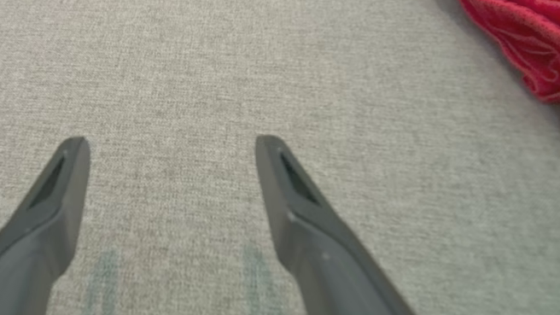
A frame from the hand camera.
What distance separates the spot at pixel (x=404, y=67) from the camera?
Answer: ~20.4 centimetres
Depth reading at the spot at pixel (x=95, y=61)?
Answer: ~18.0 centimetres
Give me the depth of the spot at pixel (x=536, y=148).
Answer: ~18.5 centimetres
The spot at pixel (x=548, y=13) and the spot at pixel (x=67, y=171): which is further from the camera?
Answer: The spot at pixel (x=548, y=13)
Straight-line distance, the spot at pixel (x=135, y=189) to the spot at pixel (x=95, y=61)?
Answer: ~7.4 centimetres
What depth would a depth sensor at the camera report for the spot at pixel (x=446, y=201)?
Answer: ~16.4 centimetres
